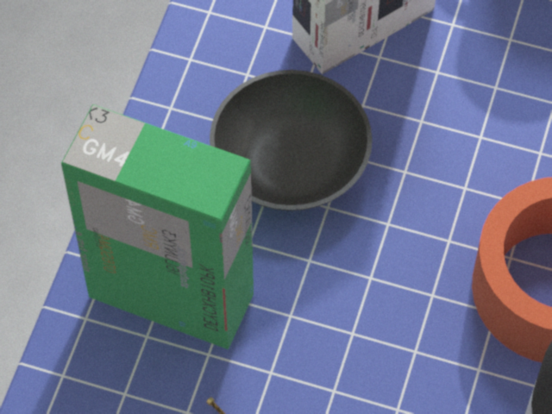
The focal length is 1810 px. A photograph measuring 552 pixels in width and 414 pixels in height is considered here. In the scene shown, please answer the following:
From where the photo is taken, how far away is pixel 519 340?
1084 mm

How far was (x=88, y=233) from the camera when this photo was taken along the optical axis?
1036mm

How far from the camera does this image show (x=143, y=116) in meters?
1.181

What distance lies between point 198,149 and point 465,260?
233 mm

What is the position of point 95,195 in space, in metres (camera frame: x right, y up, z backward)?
(-0.099, 0.006, -0.989)

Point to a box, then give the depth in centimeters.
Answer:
(162, 224), 98.7 centimeters

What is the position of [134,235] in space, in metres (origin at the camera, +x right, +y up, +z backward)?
(-0.080, -0.016, -1.014)

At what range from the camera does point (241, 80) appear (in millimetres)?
1194

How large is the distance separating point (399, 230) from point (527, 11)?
19.1 centimetres

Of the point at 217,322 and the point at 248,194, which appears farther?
the point at 217,322

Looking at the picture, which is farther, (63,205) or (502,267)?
(63,205)

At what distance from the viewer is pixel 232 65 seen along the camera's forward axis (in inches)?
47.24

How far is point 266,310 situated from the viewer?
111.4 cm

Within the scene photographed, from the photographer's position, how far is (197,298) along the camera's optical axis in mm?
1054

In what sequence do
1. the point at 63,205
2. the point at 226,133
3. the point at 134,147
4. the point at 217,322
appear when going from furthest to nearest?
the point at 63,205, the point at 226,133, the point at 217,322, the point at 134,147

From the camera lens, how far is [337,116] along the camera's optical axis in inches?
45.88

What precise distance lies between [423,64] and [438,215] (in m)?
0.114

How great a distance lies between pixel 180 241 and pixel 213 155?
0.183ft
